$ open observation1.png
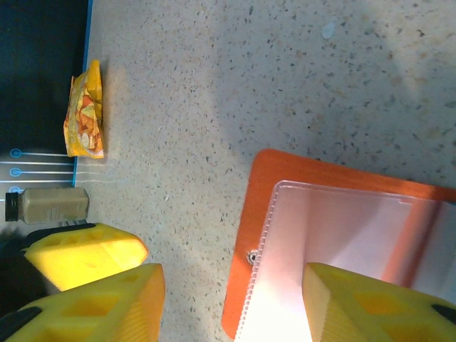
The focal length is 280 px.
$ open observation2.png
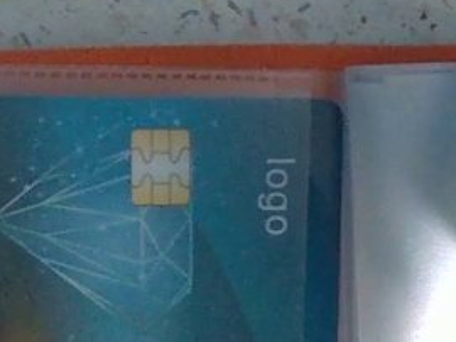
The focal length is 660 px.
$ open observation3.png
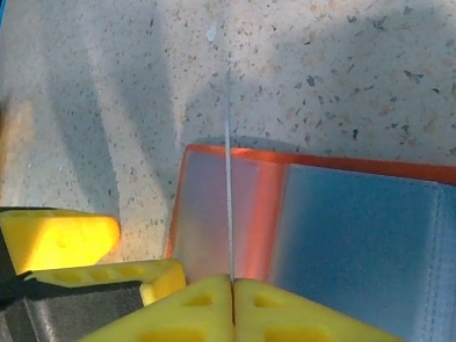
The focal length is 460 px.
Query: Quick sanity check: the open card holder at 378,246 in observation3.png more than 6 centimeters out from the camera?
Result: Yes
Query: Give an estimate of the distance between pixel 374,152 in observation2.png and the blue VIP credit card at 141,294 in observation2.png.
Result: 4.3 centimeters
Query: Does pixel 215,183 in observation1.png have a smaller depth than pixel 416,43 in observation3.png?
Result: No
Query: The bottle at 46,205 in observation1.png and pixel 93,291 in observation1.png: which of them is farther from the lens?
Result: The bottle at 46,205 in observation1.png
